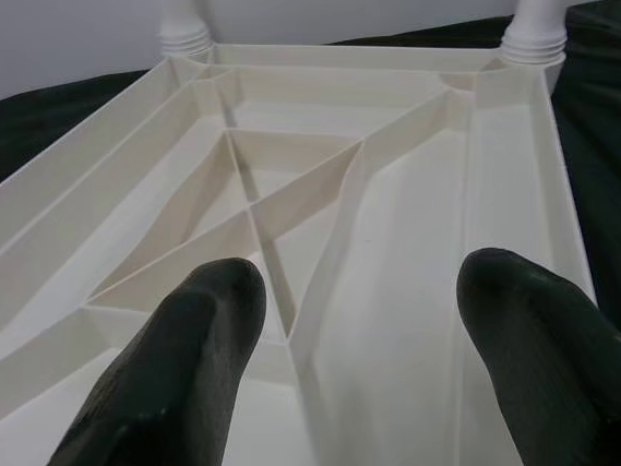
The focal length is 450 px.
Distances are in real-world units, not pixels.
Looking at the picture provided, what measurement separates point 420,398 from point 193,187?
177mm

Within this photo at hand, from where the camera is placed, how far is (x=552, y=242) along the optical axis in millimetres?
213

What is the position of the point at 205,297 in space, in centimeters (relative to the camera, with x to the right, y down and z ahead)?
(-1.8, 1.1, 7.6)

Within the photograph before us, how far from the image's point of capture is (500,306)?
0.082 meters

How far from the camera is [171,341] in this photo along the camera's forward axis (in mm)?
65

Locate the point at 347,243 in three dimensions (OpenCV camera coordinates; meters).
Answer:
(0.019, 0.005, 0.235)

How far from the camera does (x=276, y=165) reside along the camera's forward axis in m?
0.295

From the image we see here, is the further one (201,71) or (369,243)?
(201,71)

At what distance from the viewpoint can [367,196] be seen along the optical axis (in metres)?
0.263

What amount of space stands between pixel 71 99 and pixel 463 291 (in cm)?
42.2

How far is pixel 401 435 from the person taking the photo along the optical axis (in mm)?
148

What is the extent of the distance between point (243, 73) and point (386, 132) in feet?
0.506

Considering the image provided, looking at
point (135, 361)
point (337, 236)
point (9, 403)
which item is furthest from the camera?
point (337, 236)

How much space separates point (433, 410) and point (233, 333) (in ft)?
0.336

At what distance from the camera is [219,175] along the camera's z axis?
0.290 m

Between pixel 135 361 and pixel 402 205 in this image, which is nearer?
pixel 135 361

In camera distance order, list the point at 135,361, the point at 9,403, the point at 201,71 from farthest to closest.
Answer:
the point at 201,71
the point at 9,403
the point at 135,361

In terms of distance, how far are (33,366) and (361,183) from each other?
18.6cm

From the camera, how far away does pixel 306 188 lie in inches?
9.83

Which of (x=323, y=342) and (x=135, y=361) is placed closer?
(x=135, y=361)

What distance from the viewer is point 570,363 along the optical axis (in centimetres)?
6.2

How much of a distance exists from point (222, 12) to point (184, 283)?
40.2 cm

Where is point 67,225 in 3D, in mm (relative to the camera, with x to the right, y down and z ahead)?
(-136, -4, 255)
